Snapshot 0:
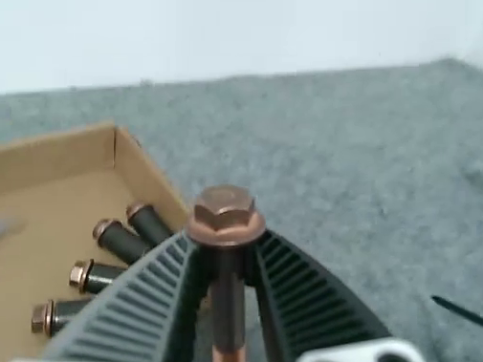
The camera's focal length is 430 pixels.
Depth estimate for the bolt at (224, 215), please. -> About 11.4 cm from the camera.
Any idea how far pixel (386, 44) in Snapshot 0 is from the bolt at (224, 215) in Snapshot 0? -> My estimate is 56.2 cm.
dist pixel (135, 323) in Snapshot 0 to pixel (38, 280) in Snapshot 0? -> Around 23.9 cm, point to point.
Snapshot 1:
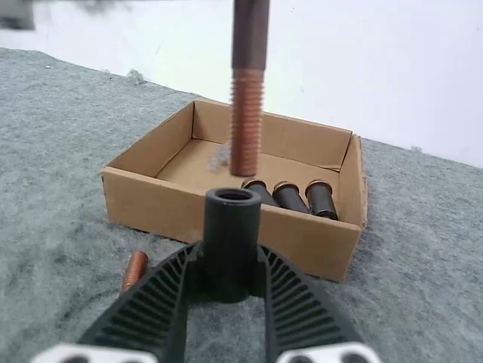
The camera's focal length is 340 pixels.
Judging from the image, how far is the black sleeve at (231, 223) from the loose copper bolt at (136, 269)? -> Roughly 10.7 cm in a straight line.
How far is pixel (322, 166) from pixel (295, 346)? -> Somewhere around 26.1 cm.
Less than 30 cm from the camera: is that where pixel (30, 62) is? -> nope
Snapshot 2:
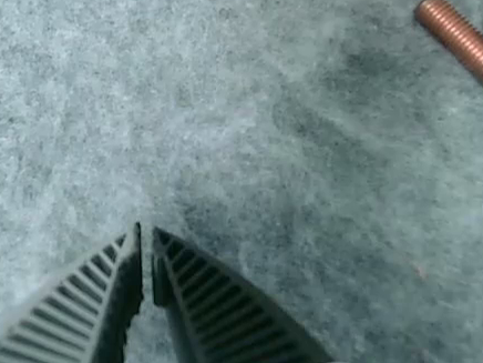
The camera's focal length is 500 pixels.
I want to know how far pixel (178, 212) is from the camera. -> That's 15.3 cm.
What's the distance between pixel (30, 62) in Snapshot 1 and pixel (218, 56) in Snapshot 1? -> My estimate is 33.1 cm.
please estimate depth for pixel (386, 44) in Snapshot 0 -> Roughly 59.5 cm.
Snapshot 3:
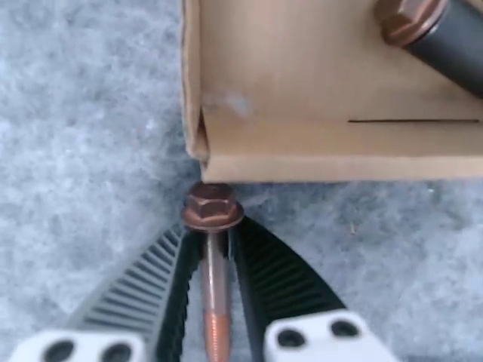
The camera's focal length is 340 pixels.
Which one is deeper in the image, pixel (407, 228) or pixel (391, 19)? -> The more distant is pixel (407, 228).
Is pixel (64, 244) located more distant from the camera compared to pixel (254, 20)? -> yep
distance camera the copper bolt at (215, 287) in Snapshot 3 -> The depth is 12.0 cm.
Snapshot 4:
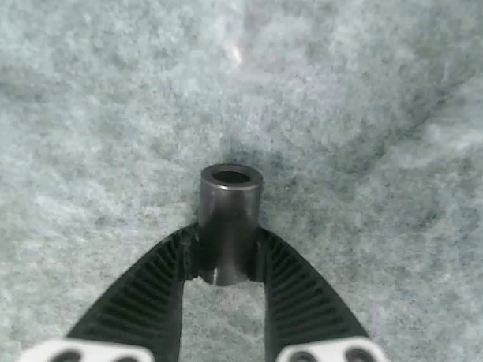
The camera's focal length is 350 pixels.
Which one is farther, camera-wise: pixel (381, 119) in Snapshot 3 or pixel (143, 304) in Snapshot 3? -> Pixel (381, 119) in Snapshot 3 lies farther out.
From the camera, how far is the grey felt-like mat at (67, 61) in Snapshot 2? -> It's 16.4 cm away.
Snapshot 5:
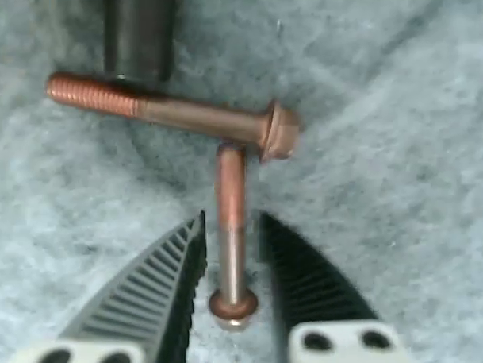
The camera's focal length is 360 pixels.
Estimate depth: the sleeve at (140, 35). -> Estimated at 9.9 cm.
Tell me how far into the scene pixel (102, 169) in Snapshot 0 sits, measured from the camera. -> I'd estimate 37.5 cm.
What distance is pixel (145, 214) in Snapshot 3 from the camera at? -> It's about 12.2 cm away.
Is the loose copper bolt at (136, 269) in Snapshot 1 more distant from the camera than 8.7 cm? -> yep
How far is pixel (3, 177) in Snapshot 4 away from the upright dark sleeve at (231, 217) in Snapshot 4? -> approx 7.6 cm
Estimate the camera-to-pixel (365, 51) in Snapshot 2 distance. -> Looks like 16.5 cm.
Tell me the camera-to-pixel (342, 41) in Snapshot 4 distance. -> I'd estimate 10.8 cm.
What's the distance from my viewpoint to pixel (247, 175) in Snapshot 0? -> It's roughly 40.9 cm from the lens.
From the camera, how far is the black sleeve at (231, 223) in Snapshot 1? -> That's 10.8 cm.
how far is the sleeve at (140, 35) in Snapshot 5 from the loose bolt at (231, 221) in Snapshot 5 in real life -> Just about 6.4 cm.
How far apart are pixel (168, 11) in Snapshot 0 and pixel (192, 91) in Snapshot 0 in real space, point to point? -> Somewhere around 8.7 cm.
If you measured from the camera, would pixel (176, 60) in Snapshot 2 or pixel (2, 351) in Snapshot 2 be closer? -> Pixel (2, 351) in Snapshot 2 is closer.
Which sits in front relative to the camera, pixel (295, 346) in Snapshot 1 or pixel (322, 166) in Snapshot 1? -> Going with pixel (295, 346) in Snapshot 1.
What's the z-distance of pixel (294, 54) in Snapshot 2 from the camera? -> Approximately 16.5 cm.
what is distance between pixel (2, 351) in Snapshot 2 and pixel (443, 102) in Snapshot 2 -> Around 13.9 cm.
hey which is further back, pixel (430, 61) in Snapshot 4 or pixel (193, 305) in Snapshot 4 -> I'd go with pixel (193, 305) in Snapshot 4.
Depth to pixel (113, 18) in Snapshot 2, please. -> The camera is 16.7 cm from pixel (113, 18) in Snapshot 2.
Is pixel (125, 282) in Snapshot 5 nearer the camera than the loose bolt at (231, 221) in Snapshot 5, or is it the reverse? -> The nearer one is pixel (125, 282) in Snapshot 5.
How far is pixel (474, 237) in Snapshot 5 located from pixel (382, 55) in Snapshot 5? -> They're about 8.3 cm apart.
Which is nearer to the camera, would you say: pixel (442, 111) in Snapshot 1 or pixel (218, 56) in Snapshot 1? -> Pixel (442, 111) in Snapshot 1 is closer.
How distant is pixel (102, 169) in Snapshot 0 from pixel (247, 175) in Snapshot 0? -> Best guess: 12.8 cm.
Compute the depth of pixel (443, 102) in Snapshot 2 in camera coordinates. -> I'd estimate 16.1 cm.
